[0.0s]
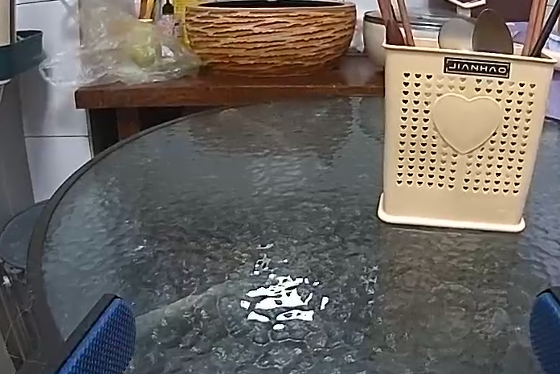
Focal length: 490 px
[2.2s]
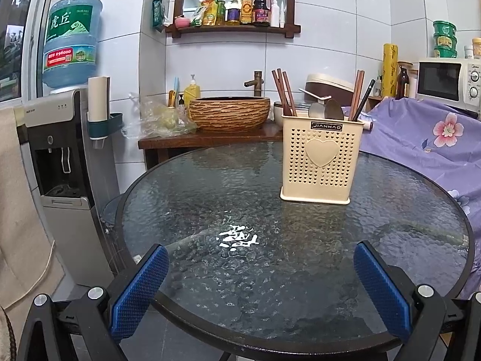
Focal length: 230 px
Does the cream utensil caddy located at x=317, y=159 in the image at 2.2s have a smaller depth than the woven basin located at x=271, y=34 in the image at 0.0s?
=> Yes.
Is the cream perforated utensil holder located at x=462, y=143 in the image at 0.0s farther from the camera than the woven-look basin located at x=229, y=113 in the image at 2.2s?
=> No.
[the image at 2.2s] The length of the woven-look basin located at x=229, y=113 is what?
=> About 0.368 metres.
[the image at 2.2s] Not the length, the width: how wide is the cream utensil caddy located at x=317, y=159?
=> About 0.130 metres.
